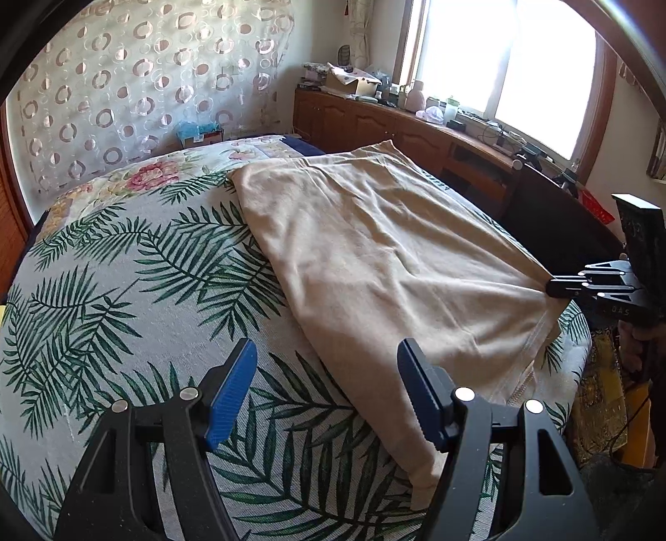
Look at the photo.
### Farther one, the point at (282, 246) or the wooden cabinet seen at (375, 121)?
the wooden cabinet seen at (375, 121)

### Which is closer to the camera if you compare the point at (291, 482) and the leaf-print bedspread seen at (125, 266)?
the point at (291, 482)

### What is the true 3D distance from the leaf-print bedspread seen at (125, 266) to the beige garment seen at (387, 266)?
228 mm

### Check whether the point at (264, 348) lies at a greater depth than the beige garment seen at (387, 266). True or false?
false

### Estimate the distance from the camera to the point at (116, 248).
194 mm

